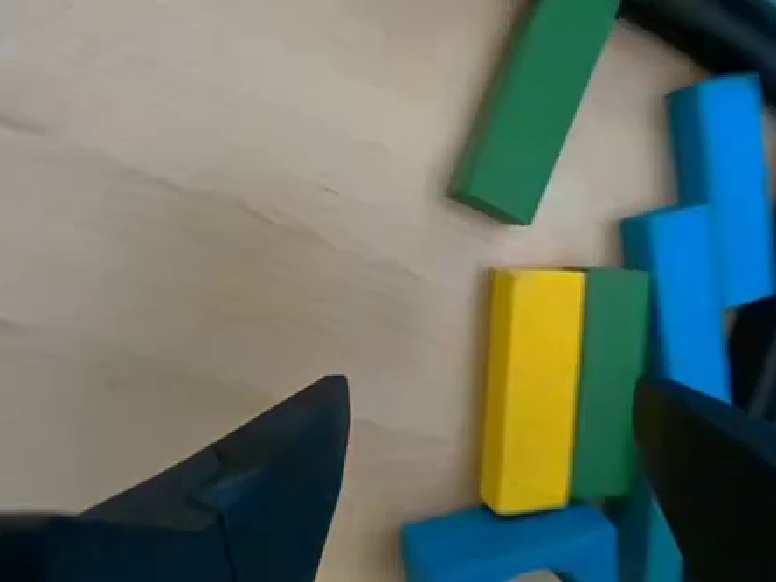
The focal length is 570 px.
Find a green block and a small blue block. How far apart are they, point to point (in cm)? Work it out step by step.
Green block: at (509, 159), depth: about 16.7 cm
Small blue block: at (469, 549), depth: about 17.2 cm
Difference across the image: about 11.8 cm
Depth difference = 17.2 - 16.7 = 0.5 cm
Straight-line distance = sqrt(difference across the image^2 + depth difference^2) = sqrt(11.8^2 + 0.5^2) = 11.8 cm
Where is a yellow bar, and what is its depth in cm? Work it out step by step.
Pixel: (535, 296)
Edge pixels: (526, 512), (539, 271)
Span in pixels = sqrt((539 - 526)^2 + (512 - 271)^2) = 241 px
Real span: about 7.6 cm
Depth = focal length * real span / span in pixels = 570 * 7.6 / 241 = 18.0 cm
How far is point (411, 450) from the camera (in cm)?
18.1
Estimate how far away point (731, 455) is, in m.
0.077
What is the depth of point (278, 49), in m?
0.156
